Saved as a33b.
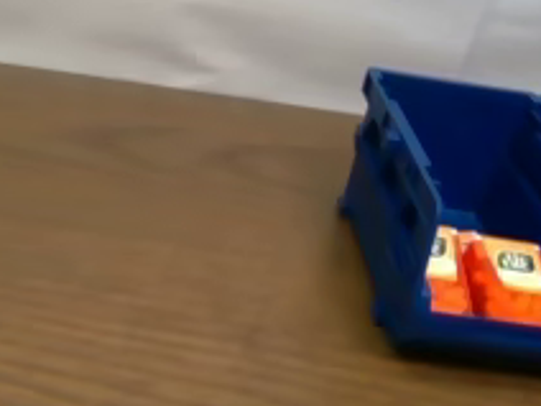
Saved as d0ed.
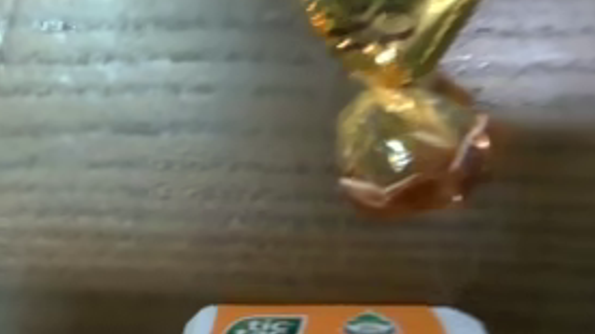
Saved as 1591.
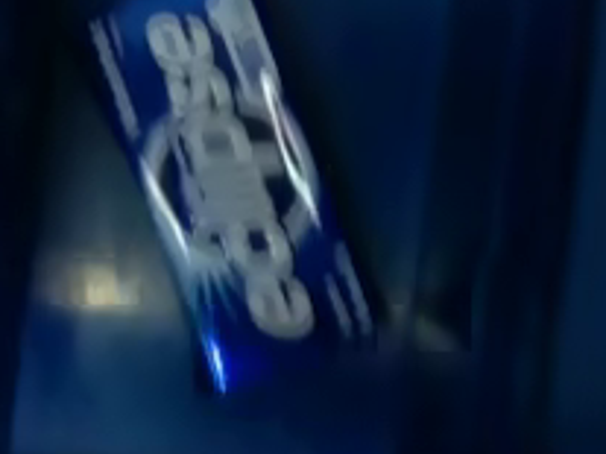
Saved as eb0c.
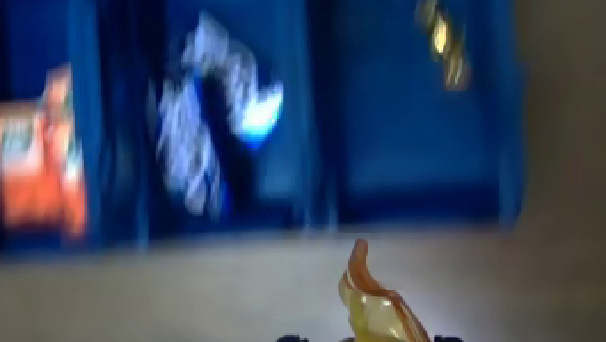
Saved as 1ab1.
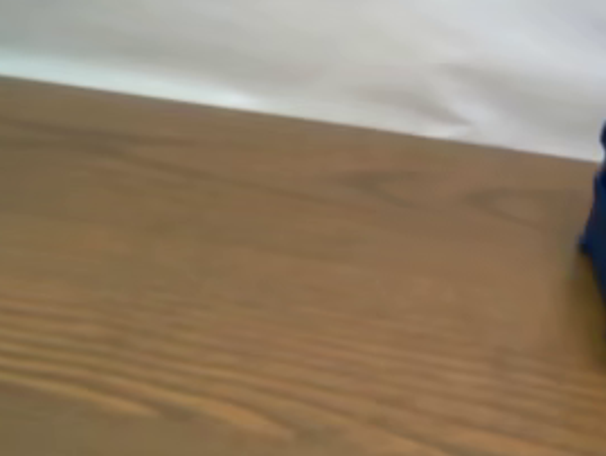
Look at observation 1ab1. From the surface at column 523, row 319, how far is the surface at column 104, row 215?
26.0 centimeters
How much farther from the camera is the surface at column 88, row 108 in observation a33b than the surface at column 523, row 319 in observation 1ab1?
14.8 centimeters
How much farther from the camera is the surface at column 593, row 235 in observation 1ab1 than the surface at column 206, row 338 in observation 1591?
25.3 centimeters
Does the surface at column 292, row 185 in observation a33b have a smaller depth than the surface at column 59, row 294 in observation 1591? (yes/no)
no
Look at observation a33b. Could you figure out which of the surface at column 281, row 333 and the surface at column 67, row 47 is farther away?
the surface at column 67, row 47
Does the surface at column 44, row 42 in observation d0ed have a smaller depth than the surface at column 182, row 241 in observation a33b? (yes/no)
yes
